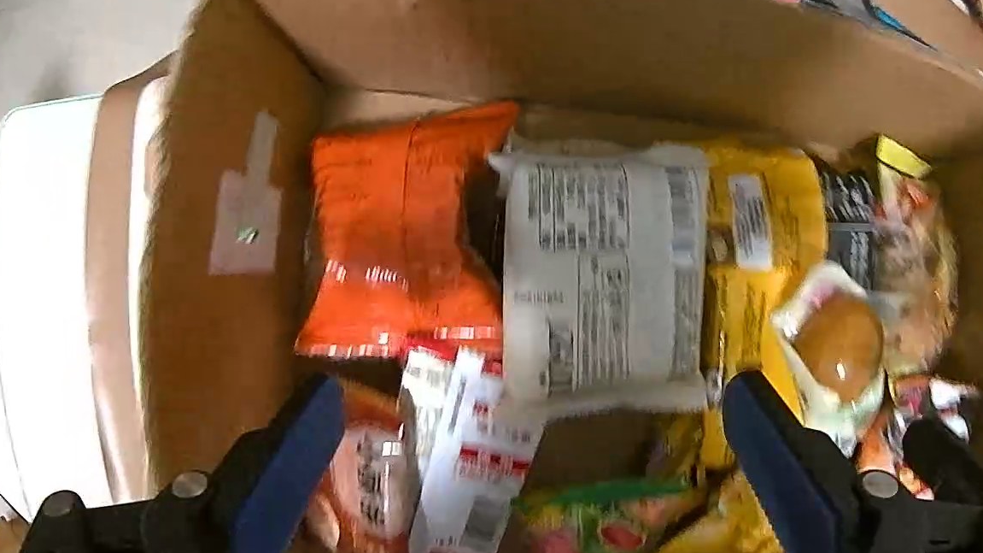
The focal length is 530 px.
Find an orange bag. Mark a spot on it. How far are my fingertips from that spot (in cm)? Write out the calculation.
Where the fingertips would meet: at (531, 364), depth ≈ 13.1 cm
Orange bag: at (401, 269), depth ≈ 16.2 cm
Ahead = object depth - fingertip depth = 16.2 - 13.1 = 3.1 cm
Right of the fingertips ≈ -4.1 cm
Down from the fingertips ≈ -2.1 cm
Total distance = √(ahead² + right² + down²) = √(3.1² + (-4.1)² + (-2.1)²) = 5.6 cm
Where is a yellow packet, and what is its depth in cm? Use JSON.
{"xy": [734, 539], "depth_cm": 16.8}
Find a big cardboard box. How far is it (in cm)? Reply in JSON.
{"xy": [297, 46], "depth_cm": 15.5}
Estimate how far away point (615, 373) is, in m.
0.162
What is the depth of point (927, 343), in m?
0.178
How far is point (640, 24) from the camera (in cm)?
13.5
